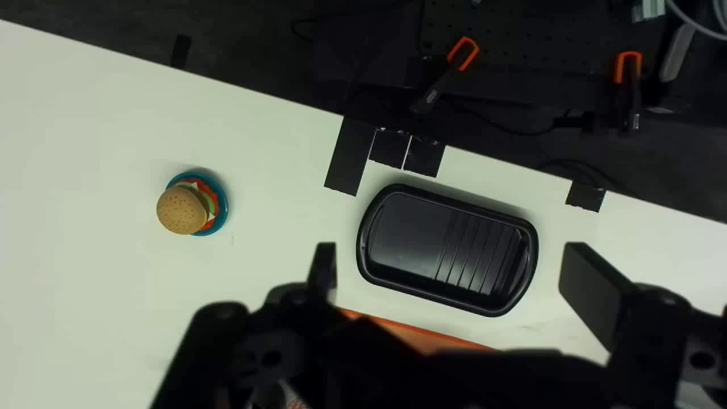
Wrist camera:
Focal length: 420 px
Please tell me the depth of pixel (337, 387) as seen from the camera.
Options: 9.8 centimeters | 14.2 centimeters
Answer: 9.8 centimeters
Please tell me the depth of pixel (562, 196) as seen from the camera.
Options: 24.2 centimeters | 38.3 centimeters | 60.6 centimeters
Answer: 60.6 centimeters
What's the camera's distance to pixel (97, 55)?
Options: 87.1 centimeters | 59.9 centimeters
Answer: 59.9 centimeters
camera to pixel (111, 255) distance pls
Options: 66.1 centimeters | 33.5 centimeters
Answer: 66.1 centimeters
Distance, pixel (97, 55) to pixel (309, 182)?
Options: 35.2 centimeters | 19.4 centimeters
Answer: 35.2 centimeters
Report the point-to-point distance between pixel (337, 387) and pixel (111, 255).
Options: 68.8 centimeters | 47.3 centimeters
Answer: 68.8 centimeters
